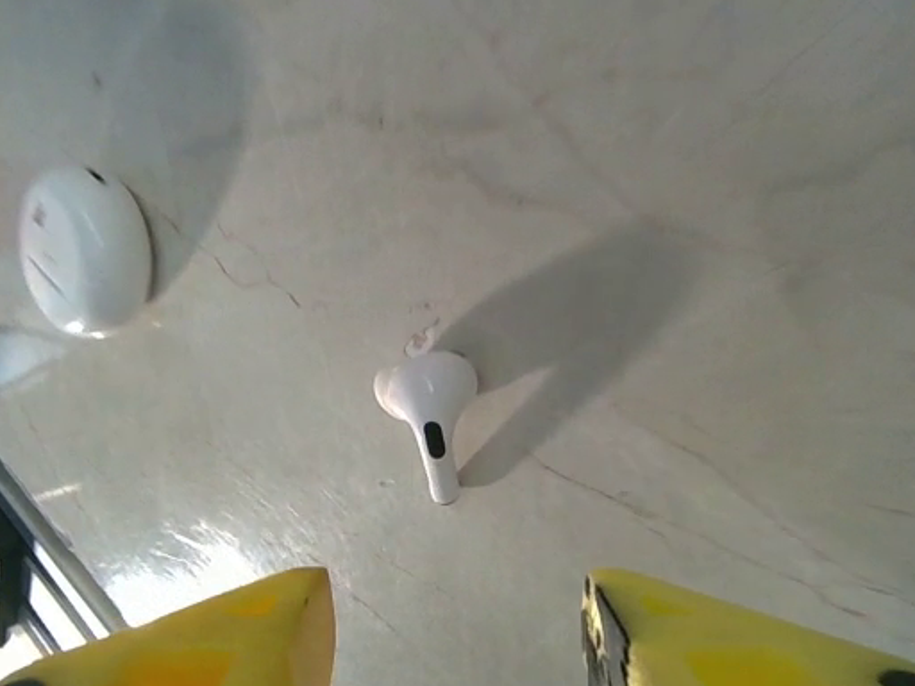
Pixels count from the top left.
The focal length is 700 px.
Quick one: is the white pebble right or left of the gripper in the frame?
left
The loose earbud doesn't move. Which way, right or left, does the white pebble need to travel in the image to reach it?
right
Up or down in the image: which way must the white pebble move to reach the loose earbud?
down
